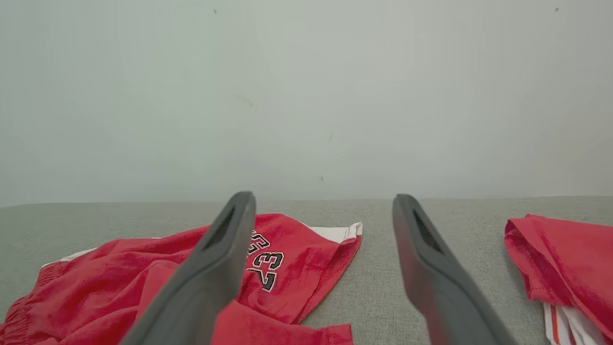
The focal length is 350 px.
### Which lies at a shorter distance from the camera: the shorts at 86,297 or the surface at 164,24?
the shorts at 86,297

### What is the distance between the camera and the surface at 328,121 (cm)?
roughly 67.0 centimetres

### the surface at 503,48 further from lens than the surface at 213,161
no

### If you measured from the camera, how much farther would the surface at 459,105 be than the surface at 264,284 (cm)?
roughly 30.6 centimetres

